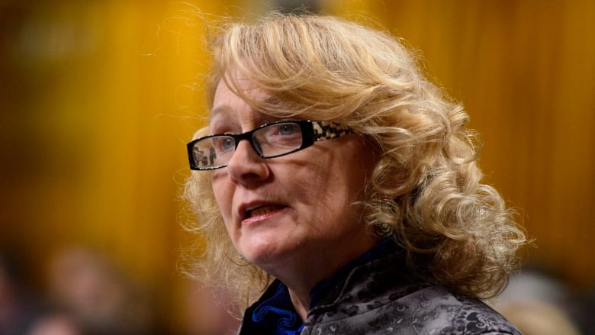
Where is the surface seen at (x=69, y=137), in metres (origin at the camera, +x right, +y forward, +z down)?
(-1.02, 6.80, -0.13)

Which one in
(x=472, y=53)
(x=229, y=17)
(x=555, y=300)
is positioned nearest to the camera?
(x=229, y=17)

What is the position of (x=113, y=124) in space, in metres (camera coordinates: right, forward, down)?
(-0.81, 6.69, -0.19)

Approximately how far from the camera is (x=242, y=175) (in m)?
2.63

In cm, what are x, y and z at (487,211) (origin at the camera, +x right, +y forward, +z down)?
(35, 282, 8)

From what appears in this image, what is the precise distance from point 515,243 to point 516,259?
16 cm

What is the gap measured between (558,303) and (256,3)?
6.15 ft

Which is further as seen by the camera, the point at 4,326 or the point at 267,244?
the point at 4,326

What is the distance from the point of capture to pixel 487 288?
2.80 meters

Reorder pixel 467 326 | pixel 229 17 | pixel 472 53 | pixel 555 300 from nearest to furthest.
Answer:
pixel 467 326 < pixel 229 17 < pixel 555 300 < pixel 472 53

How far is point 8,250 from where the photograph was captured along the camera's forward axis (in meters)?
6.48

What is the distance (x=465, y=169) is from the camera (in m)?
2.86

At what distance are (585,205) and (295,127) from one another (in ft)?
10.1

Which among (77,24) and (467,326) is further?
(77,24)

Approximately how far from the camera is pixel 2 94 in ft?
22.4

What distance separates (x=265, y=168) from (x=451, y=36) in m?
3.35

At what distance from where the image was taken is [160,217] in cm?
637

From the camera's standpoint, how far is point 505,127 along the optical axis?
5.76 meters

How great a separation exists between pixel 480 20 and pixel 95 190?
194 cm

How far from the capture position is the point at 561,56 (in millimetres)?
5672

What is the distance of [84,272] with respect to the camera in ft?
20.1

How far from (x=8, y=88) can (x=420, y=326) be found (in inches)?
184

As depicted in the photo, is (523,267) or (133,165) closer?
(523,267)
